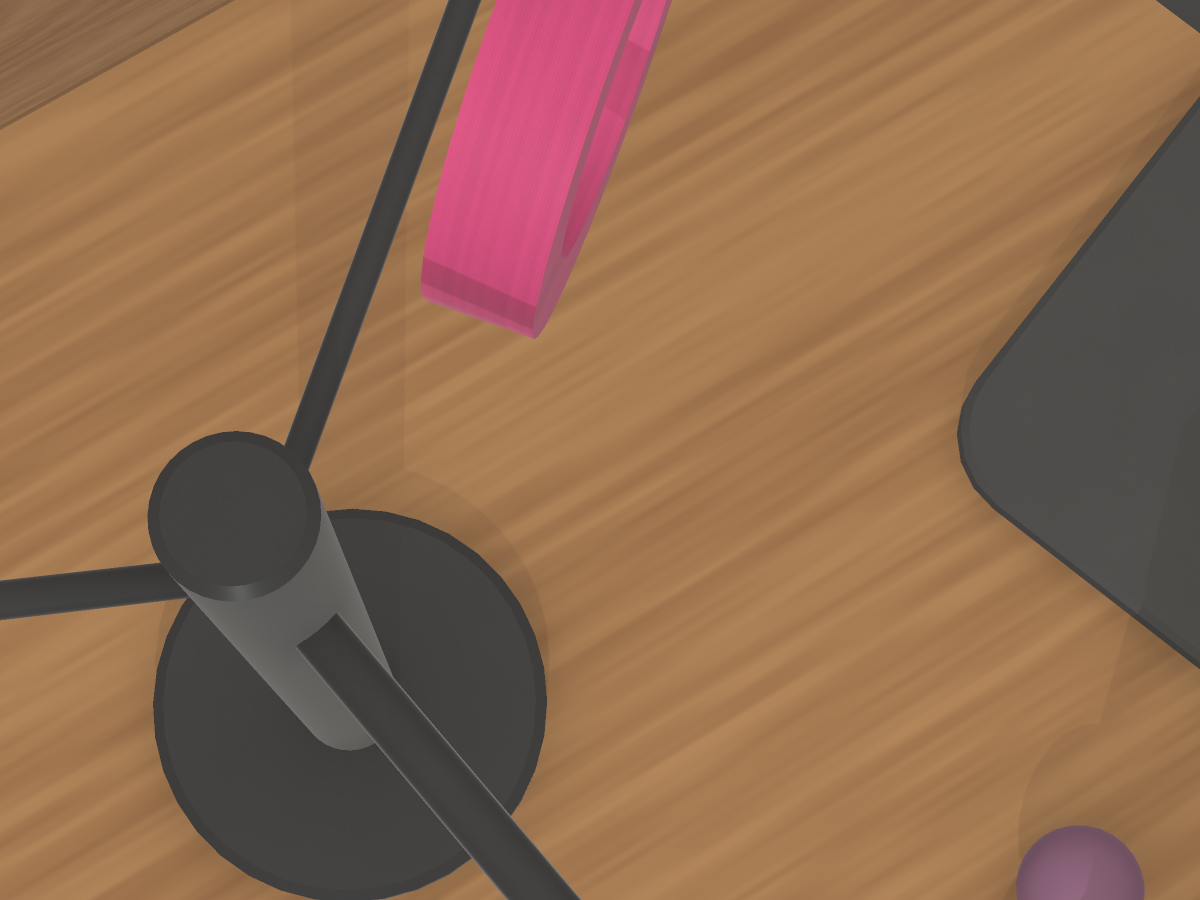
[request] depth of point (980, 695)
A) 1.767 m
B) 0.427 m
C) 0.685 m
D) 1.101 m
[reply] C
[request] depth of point (210, 780)
A) 0.217 m
B) 1.148 m
C) 0.378 m
D) 0.659 m
[reply] D
[request] depth of point (304, 394)
A) 1.684 m
B) 0.416 m
C) 3.386 m
D) 0.837 m
[reply] B
[request] depth of point (1124, 357)
A) 1.494 m
B) 0.695 m
[reply] B
